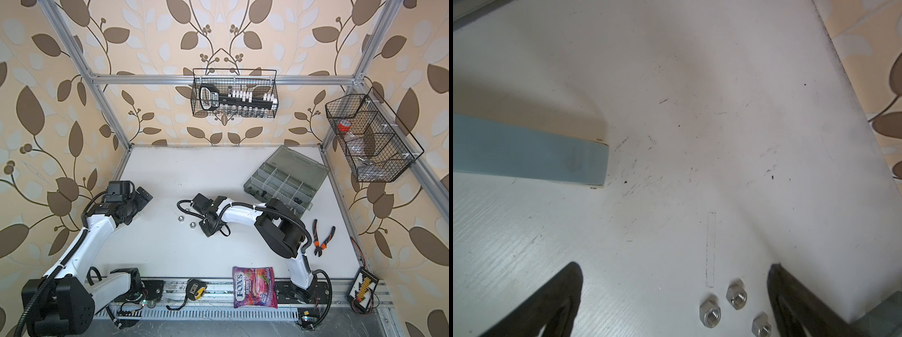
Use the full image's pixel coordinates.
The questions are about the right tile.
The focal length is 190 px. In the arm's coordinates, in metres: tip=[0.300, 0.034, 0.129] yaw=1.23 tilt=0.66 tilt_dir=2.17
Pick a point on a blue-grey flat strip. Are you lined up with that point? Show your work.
Blue-grey flat strip: at (505, 148)
Where the gripper would land if lowered vertically: (627, 224)
Gap right in the image: about -0.089 m
Gap up in the image: about 0.065 m
Image right, in the arm's axes = (cos(yaw), sin(yaw)) = (cos(1.23), sin(1.23)) = (0.334, 0.942)
Image up, in the arm's axes = (-sin(yaw), cos(yaw)) = (-0.942, 0.334)
Move = gap right * image right + gap up * image up = -0.089 * (0.334, 0.942) + 0.065 * (-0.942, 0.334) = (-0.091, -0.062) m
Goal = tip + move = (0.300, 0.034) + (-0.091, -0.062) = (0.209, -0.028) m
Length of the move = sqrt((-0.091)^2 + (-0.062)^2) = 0.110 m
Lined up (within 0.02 m)? 0.110 >= 0.02, so no
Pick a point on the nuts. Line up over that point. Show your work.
Nuts: at (710, 313)
Where the gripper would land if lowered vertically: (627, 224)
Gap right in the image: about 0.104 m
Gap up in the image: about -0.113 m
Image right, in the arm's axes = (cos(yaw), sin(yaw)) = (cos(1.23), sin(1.23)) = (0.334, 0.942)
Image up, in the arm's axes = (-sin(yaw), cos(yaw)) = (-0.942, 0.334)
Move = gap right * image right + gap up * image up = 0.104 * (0.334, 0.942) + (-0.113) * (-0.942, 0.334) = (0.141, 0.060) m
Goal = tip + move = (0.300, 0.034) + (0.141, 0.060) = (0.441, 0.094) m
Length of the move = sqrt(0.141^2 + 0.060^2) = 0.153 m
Already lined up (within 0.02 m)? 0.153 >= 0.02, so no
